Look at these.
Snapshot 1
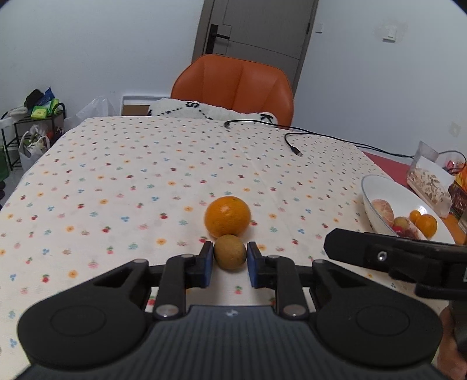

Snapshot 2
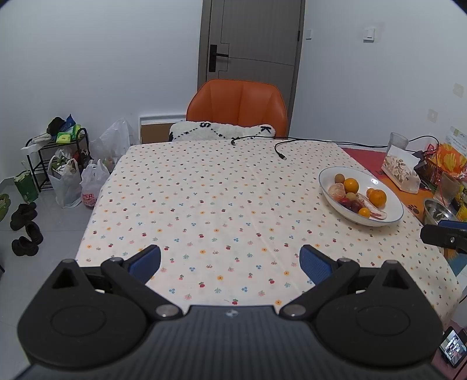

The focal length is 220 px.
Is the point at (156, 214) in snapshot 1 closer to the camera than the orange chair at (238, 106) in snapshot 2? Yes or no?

Yes.

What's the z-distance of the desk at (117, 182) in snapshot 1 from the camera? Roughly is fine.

About 9 inches.

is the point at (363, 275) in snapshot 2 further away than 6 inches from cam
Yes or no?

No.

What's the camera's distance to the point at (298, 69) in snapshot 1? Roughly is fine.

About 60 inches.

